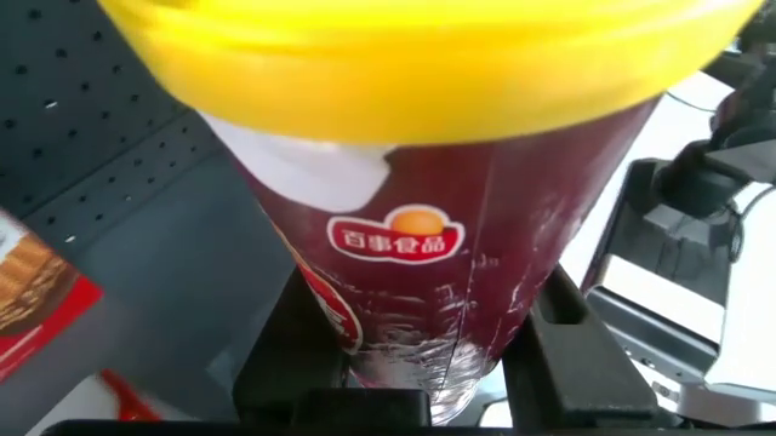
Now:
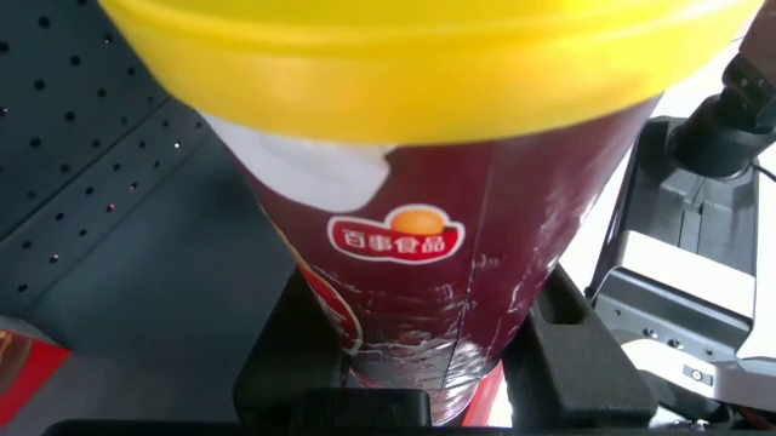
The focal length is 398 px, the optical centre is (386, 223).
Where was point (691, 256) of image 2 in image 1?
[667, 283]
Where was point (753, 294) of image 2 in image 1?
[722, 323]
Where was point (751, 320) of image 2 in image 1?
[718, 346]
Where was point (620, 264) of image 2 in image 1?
[600, 283]
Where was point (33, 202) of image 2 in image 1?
[64, 185]
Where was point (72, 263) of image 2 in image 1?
[89, 244]
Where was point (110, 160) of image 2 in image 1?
[133, 155]
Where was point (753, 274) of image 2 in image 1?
[724, 306]
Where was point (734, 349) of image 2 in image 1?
[702, 372]
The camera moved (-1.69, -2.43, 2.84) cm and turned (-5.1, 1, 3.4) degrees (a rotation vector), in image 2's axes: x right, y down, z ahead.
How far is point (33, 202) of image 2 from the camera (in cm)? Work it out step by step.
In image 1: (64, 185)
Lens distortion: small
Without the rotation = (64, 185) rotated by (5.1, -1, -3.4) degrees = (46, 168)
Disparity in y = 168 − 202 = -34 px
Pixels from centre = 168 − 223 = -55 px
Depth = (focal length × move down − pixels from centre × move ahead) ÷ disparity = (398 × (-2.43) − (-55) × 2.84) ÷ (-34) = (-967.14 − (-156.2)) ÷ (-34) = -810.94 ÷ (-34) = 23.9 cm
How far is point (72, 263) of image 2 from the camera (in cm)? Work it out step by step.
In image 1: (89, 244)
Lens distortion: small
Without the rotation = (89, 244) rotated by (5.1, -1, -3.4) degrees = (80, 227)
Disparity in y = 227 − 263 = -36 px
Pixels from centre = 227 − 223 = 4 px
Depth = (focal length × move down − pixels from centre × move ahead) ÷ disparity = (398 × (-2.43) − 4 × 2.84) ÷ (-36) = (-967.14 − 11.36) ÷ (-36) = -978.5 ÷ (-36) = 27.2 cm
